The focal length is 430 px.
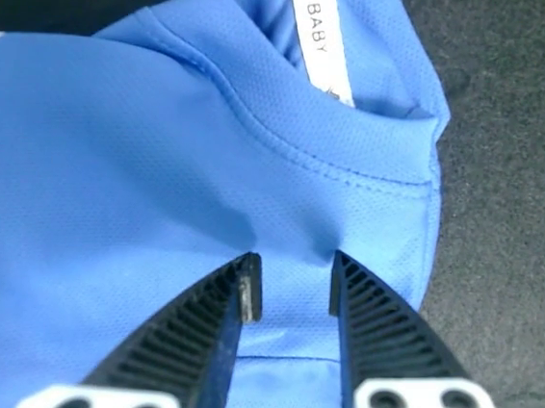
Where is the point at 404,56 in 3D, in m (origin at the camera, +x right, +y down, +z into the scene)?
(0.043, -0.048, 0.138)

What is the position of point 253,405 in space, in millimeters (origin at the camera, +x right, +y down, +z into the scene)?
(-6, 69, 150)

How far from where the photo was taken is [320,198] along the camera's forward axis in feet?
0.438

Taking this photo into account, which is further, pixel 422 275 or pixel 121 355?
pixel 422 275

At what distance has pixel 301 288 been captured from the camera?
14.1 cm

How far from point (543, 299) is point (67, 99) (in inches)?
6.91

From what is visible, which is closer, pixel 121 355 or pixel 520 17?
pixel 121 355

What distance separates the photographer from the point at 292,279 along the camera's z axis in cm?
14.0

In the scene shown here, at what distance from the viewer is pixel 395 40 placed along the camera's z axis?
0.138 m

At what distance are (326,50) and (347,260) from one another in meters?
0.066

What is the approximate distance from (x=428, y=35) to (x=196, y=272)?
0.357 feet

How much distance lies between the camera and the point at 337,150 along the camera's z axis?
13.2cm

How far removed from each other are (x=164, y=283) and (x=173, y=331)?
0.047 meters

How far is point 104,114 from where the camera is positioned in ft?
0.434

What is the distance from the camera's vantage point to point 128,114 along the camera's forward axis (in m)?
0.132

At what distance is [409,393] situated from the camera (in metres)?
0.075

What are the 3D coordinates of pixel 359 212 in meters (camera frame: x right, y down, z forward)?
(0.027, 0.003, 0.134)

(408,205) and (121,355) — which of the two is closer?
(121,355)

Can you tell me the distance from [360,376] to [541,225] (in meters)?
0.109

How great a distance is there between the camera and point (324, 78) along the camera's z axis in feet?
0.447

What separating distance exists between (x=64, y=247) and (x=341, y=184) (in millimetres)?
87
